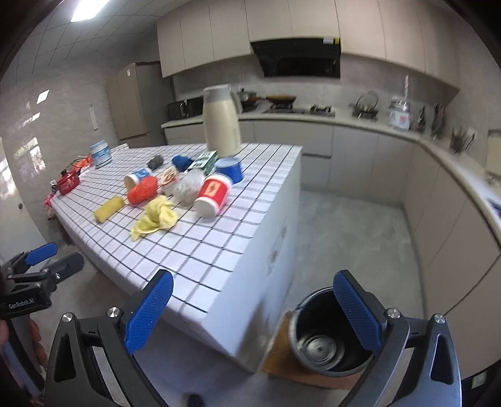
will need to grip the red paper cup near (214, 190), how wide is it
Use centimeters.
My estimate is 5.6 cm.
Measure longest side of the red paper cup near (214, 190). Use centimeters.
Roughly 10.1 cm at its longest.
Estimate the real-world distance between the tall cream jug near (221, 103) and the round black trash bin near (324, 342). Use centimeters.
87.4 cm or so.
